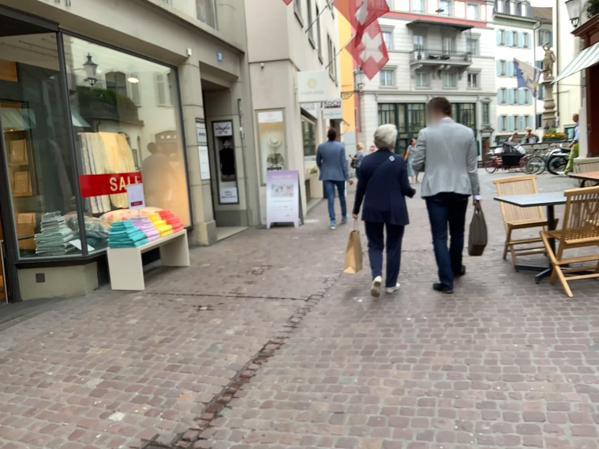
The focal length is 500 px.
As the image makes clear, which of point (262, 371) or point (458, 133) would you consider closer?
point (262, 371)

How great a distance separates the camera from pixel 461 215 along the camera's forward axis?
4.78m

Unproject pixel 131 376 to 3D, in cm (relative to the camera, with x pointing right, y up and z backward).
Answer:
(-114, -106, -349)

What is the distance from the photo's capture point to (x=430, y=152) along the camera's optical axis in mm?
4613

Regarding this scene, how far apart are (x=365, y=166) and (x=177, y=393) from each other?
8.52 feet

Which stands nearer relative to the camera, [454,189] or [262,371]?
[262,371]

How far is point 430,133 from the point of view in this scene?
4.62 meters

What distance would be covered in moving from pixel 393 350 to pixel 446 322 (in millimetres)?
634

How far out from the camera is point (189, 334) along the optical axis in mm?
4195

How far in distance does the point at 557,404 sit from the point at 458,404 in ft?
1.58

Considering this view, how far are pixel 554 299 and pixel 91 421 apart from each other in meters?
3.58

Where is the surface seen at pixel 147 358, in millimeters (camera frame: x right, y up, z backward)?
(-1106, -1002, -3781)

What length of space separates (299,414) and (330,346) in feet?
3.07

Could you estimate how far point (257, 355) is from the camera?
3.68 m

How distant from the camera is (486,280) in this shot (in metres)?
4.89

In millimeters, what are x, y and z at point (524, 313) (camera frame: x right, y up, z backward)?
(1774, -685, -3881)

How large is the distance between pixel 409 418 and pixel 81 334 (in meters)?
2.95

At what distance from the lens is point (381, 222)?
15.4 feet

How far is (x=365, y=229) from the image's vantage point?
482cm

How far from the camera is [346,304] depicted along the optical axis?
4605mm
